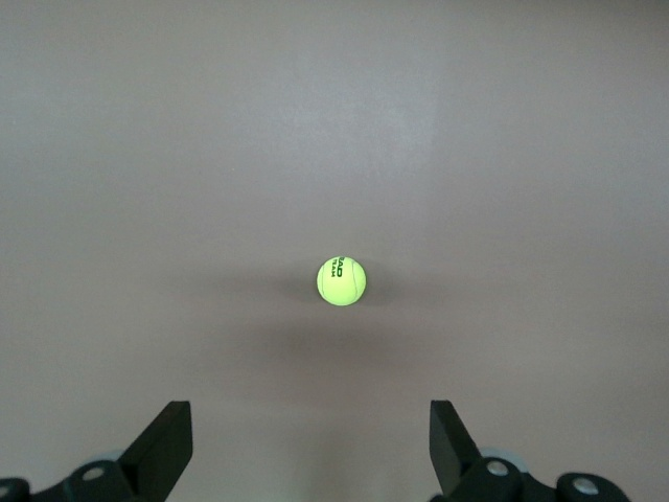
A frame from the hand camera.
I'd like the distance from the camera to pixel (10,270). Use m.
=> 0.59
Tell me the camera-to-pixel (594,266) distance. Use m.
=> 0.57
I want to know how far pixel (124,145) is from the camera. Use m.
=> 0.56
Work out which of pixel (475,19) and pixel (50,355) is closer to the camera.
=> pixel (475,19)
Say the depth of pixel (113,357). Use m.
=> 0.61
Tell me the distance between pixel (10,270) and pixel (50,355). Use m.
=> 0.14
